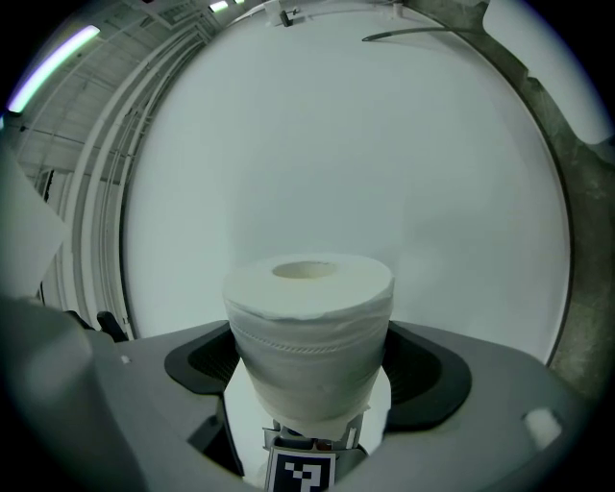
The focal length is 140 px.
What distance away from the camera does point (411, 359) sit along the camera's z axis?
0.06 metres

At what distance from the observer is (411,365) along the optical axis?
56mm

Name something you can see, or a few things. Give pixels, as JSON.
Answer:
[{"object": "white wall", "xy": [383, 144]}, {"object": "new toilet paper roll", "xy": [309, 322]}]

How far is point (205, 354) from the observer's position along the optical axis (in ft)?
0.18

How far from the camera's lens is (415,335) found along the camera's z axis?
62 millimetres

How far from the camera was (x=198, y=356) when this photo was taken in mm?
49

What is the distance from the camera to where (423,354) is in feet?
0.16

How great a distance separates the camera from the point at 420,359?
0.167ft
